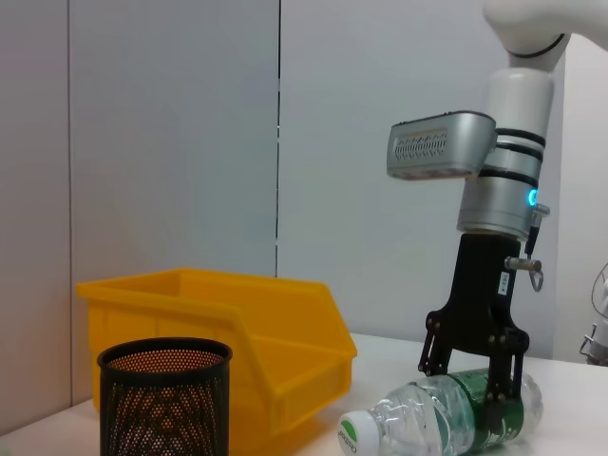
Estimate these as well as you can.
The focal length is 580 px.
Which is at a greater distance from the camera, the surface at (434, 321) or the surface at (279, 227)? the surface at (279, 227)
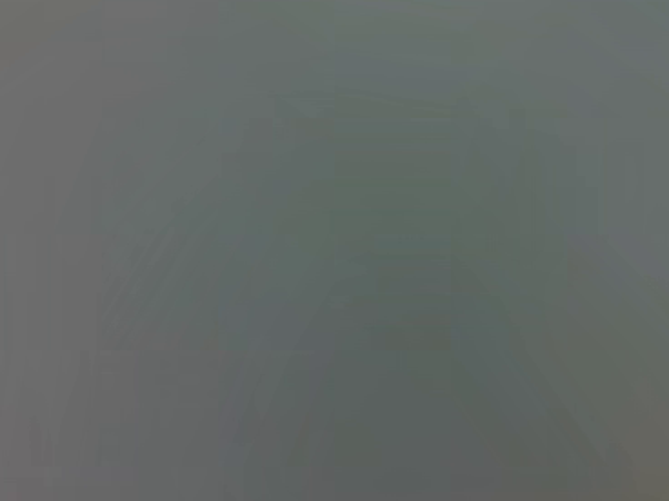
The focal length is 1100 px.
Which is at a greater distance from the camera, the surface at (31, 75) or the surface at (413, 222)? the surface at (413, 222)
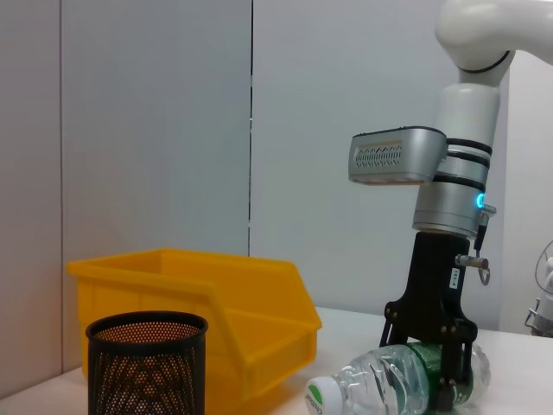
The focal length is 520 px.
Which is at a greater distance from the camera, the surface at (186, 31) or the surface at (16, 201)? the surface at (186, 31)
